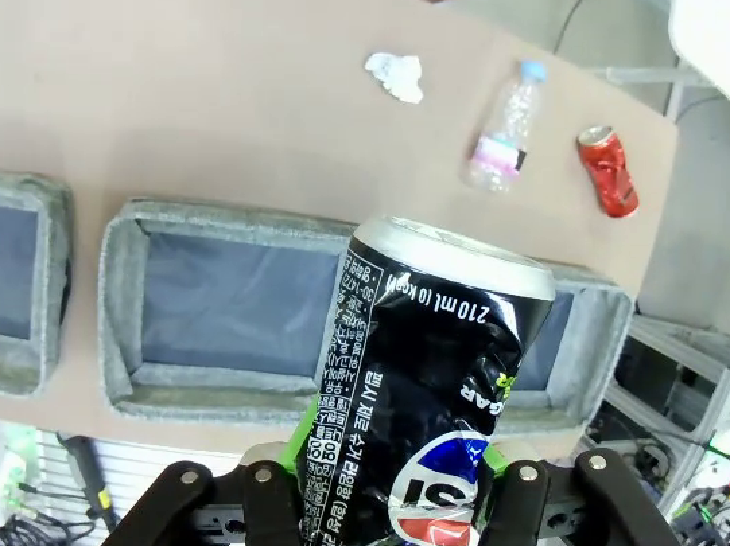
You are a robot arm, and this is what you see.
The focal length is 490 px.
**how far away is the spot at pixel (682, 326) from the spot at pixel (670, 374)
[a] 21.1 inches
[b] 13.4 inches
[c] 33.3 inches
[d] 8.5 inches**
b

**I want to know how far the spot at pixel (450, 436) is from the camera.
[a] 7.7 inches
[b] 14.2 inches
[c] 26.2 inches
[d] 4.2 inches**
d

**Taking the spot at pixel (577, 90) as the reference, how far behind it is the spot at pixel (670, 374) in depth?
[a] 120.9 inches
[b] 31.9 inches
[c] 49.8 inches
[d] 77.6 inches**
c

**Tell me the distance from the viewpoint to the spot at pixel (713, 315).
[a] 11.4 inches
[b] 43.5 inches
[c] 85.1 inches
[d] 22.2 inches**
c

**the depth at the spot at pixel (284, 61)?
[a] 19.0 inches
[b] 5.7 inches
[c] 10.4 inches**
a

